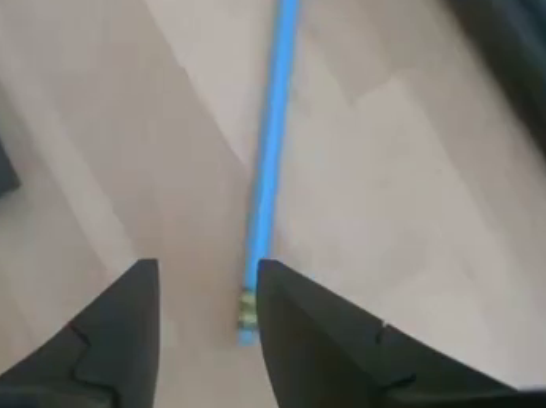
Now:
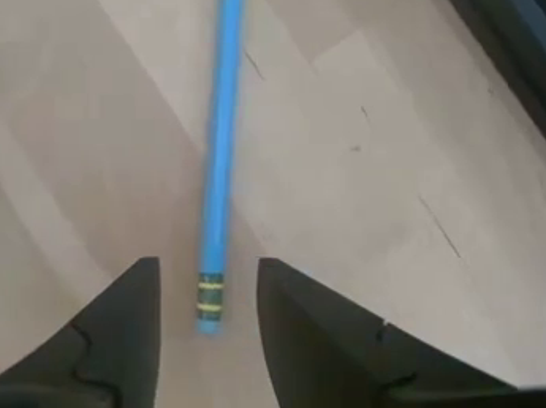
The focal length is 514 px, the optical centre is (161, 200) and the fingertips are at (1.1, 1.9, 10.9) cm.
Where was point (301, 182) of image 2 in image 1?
[337, 208]
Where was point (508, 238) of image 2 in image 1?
[520, 266]
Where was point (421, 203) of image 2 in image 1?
[443, 232]
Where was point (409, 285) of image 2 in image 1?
[429, 305]
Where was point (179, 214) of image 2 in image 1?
[227, 228]
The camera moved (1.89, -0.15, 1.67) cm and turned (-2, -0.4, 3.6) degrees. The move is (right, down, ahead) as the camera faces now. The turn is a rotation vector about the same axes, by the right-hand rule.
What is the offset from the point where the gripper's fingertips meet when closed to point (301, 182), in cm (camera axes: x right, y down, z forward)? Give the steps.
Match in image 1: (337, 208)
Lens distortion: small
Without the rotation = (337, 208) rotated by (2, 0.4, -3.6) degrees = (341, 179)
Disparity in x = 341 - 301 = 40 px
Pixels from centre = 341 - 161 = 180 px
Depth = (focal length · move right - pixels from centre · move ahead) / disparity = (514 · 1.89 - 180 · 1.67) / 40 = (971.46 - 300.6) / 40 = 670.86 / 40 = 16.8 cm
Right of the camera = (x - centre x) · depth / focal length = (301 - 161) · 16.8 / 514 = 4.6 cm
Down from the camera = (y - centre y) · depth / focal length = (182 - 200) · 16.8 / 514 = -0.6 cm
From the fingertips = (right, down, depth) - fingertips = (4.6, -0.6, 16.8) - (1.1, 1.9, 10.9) = (3.5, -2.5, 5.9) cm
Between the fingers? no
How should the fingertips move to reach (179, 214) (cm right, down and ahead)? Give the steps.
Match in image 1: (227, 228)
Lens distortion: small
Without the rotation = (227, 228) rotated by (2, 0.4, -3.6) degrees = (232, 206)
Disparity in x = 232 - 179 = 53 px
Pixels from centre = 232 - 161 = 71 px
Depth = (focal length · move right - pixels from centre · move ahead) / disparity = (514 · 1.89 - 71 · 1.67) / 53 = (971.46 - 118.57) / 53 = 852.89 / 53 = 16.1 cm
Right of the camera = (x - centre x) · depth / focal length = (179 - 161) · 16.1 / 514 = 0.6 cm
Down from the camera = (y - centre y) · depth / focal length = (214 - 200) · 16.1 / 514 = 0.4 cm
From the fingertips = (right, down, depth) - fingertips = (0.6, 0.4, 16.1) - (1.1, 1.9, 10.9) = (-0.5, -1.5, 5.2) cm
Between the fingers? no
